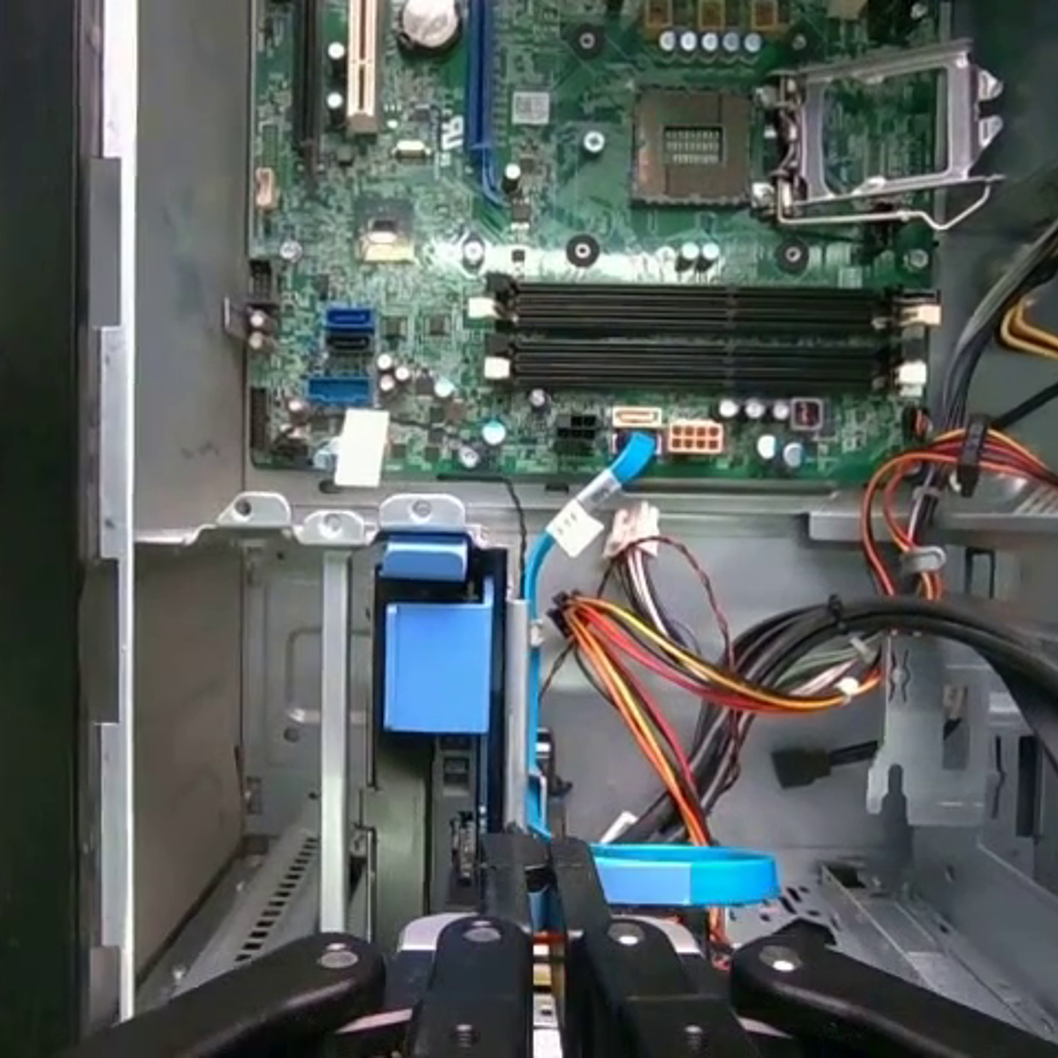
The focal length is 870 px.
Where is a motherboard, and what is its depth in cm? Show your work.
Pixel: (527, 243)
Opposite edges: (247, 242), (933, 242)
Size in the image = 933 - 247 = 686 px
Physical size ≈ 24.9 cm
Depth = focal length * physical size / size in the image = 870 * 24.9 / 686 = 31.6 cm
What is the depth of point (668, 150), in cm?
31.4
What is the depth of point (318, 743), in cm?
33.9
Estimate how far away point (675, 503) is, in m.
0.328
